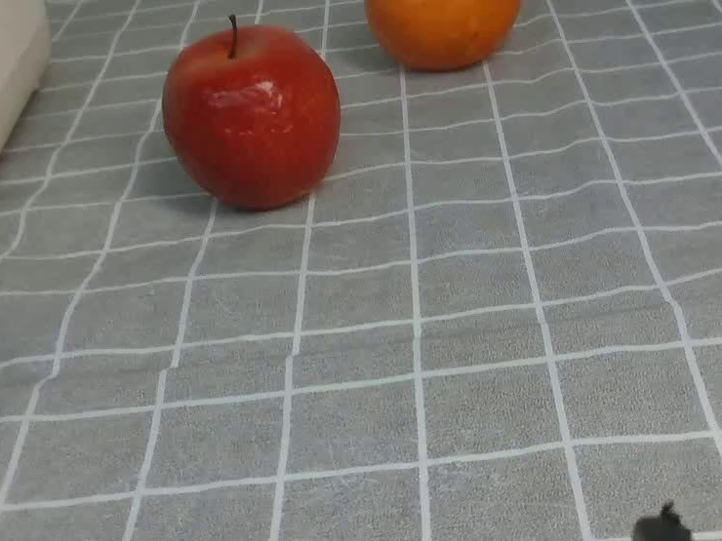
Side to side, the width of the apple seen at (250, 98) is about 8.1 cm.
